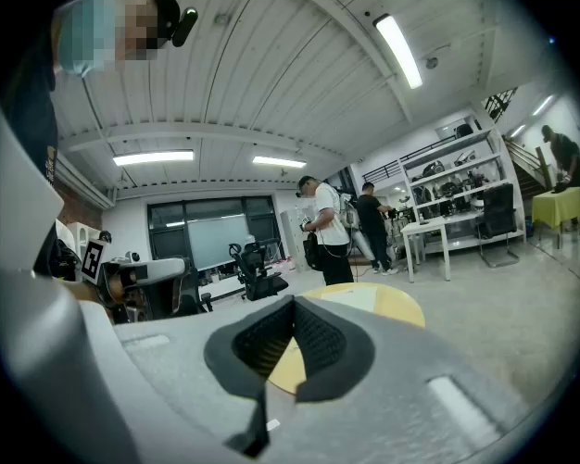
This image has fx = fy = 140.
front-most of the point at (326, 191), the table near (385, 304):
The table near (385, 304).
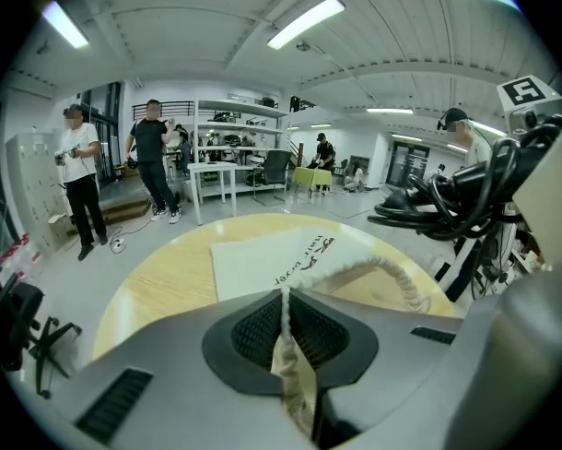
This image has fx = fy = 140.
front-most of the point at (271, 106), the point at (194, 146):
The point at (194, 146).
